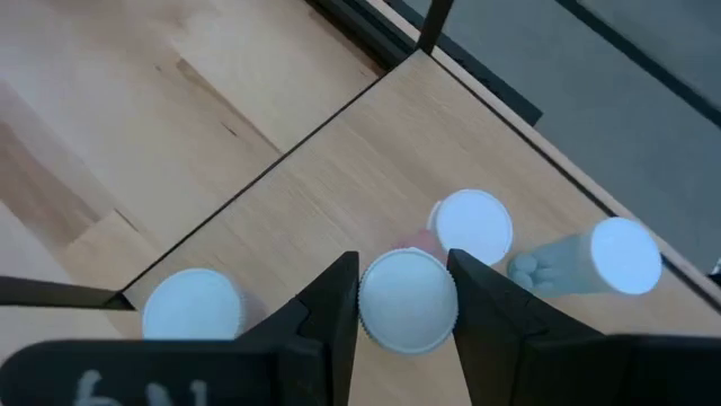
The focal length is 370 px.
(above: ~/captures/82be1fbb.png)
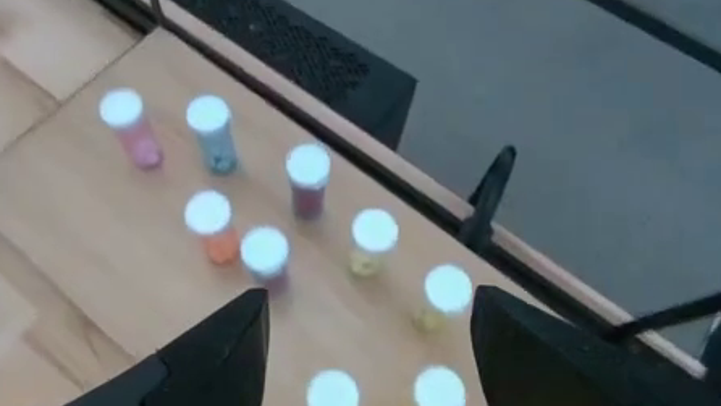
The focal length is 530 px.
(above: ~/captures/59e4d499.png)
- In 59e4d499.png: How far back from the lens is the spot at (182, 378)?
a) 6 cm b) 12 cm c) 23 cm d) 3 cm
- a)
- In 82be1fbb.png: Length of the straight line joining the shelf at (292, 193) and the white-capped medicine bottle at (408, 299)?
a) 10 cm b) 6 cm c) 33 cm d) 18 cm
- a)
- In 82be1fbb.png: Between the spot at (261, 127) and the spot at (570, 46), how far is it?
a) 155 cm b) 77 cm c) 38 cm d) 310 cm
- a)
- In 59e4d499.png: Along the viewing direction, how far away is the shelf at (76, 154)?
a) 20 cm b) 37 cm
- b)
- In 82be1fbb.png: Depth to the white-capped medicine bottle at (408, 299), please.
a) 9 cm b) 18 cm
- a)
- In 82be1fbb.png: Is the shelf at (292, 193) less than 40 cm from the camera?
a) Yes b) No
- a)
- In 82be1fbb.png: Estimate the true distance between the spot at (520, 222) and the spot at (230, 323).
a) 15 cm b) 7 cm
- a)
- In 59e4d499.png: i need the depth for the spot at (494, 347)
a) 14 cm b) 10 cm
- b)
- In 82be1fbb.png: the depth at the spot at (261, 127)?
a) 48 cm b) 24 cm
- b)
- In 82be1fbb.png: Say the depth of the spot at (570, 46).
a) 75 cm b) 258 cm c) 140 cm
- c)
